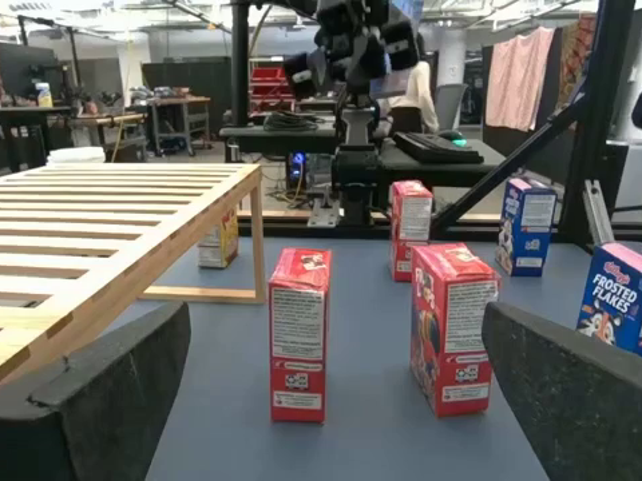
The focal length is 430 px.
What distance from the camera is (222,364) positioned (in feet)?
1.336

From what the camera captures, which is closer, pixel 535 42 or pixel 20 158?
pixel 20 158

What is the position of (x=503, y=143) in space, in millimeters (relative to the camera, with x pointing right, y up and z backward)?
(2338, 1248, -5690)

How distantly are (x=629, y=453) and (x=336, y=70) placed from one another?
1.979 ft

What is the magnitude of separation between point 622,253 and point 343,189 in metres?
0.461

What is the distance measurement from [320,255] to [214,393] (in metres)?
0.153

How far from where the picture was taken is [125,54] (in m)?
4.913

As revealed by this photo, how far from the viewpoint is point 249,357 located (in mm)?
420

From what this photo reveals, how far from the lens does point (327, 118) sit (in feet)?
4.484

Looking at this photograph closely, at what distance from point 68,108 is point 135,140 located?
2.910 feet

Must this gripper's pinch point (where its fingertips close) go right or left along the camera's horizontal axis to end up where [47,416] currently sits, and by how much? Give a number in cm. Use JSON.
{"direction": "left", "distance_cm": 4.0}

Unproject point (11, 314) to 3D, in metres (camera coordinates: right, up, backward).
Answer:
(-0.116, -0.028, -0.155)

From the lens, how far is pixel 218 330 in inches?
18.34

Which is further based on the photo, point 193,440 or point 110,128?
point 110,128

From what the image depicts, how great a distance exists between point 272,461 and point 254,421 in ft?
0.140

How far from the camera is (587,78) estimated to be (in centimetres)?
66.5

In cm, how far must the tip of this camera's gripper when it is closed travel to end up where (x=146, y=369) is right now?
4.8

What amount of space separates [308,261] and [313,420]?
0.403 feet

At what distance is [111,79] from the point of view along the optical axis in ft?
15.952

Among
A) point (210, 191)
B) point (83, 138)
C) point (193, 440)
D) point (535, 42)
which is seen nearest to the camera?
point (193, 440)

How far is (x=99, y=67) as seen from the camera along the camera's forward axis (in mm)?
4774

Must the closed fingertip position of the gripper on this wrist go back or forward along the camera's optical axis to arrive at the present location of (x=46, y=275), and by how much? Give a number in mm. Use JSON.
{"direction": "forward", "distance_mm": 85}

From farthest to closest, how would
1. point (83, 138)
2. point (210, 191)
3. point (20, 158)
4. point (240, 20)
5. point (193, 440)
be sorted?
point (83, 138) > point (20, 158) > point (240, 20) > point (210, 191) > point (193, 440)

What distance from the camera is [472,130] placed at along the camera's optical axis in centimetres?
567.5

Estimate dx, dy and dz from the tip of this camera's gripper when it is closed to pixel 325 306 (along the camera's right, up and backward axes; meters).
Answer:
(-0.002, -0.026, -0.190)

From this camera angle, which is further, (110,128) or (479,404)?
(110,128)

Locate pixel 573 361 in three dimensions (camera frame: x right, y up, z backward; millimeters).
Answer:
(45, -21, -78)
